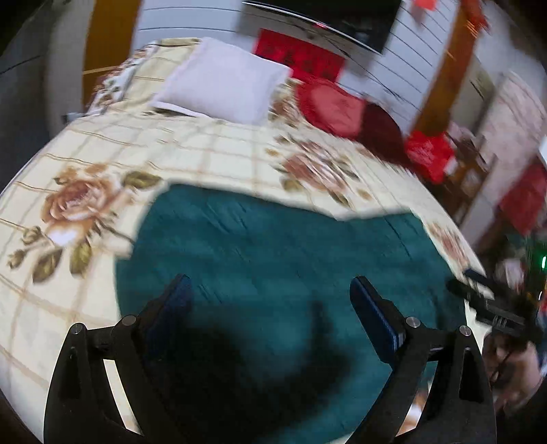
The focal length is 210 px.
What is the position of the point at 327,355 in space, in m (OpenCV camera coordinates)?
(0.046, 0.108, 0.142)

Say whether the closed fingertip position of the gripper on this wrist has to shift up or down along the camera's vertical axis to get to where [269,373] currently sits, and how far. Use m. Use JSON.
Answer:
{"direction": "down", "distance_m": 0.075}

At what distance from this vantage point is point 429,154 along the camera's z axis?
3.324 ft

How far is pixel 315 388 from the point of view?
0.120 meters

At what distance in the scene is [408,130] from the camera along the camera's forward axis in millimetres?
1147

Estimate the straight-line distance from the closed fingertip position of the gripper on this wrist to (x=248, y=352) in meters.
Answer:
0.063

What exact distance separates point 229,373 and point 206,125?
572mm

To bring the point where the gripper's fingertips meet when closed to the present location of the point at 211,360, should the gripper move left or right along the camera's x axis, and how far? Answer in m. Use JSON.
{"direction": "left", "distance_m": 0.042}

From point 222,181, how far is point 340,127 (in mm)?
840

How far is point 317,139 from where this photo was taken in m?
0.723

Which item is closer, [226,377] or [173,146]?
[226,377]

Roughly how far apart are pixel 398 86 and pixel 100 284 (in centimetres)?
155.1

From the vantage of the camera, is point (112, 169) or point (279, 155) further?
point (279, 155)

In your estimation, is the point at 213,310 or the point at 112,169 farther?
the point at 112,169

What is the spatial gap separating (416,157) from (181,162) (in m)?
1.396

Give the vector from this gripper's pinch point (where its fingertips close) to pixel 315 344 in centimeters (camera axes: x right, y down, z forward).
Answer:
(3.7, 6.4, 1.8)

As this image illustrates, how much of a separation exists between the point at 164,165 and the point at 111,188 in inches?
4.47

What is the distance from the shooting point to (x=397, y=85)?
921 mm

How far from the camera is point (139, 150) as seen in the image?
0.363 m

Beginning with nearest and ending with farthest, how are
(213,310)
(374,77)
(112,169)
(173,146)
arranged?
(213,310) < (112,169) < (173,146) < (374,77)

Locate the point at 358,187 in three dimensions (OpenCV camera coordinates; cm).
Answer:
(23.4, -9.5, 51.8)

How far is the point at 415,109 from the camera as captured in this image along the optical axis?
1.022 m

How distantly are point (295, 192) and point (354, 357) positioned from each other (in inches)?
12.48

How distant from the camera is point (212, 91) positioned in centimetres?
56.9

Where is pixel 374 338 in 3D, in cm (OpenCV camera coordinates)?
(4.6, 5.2, 7.6)

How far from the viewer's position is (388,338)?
0.211 ft

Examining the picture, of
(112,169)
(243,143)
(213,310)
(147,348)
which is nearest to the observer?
(147,348)
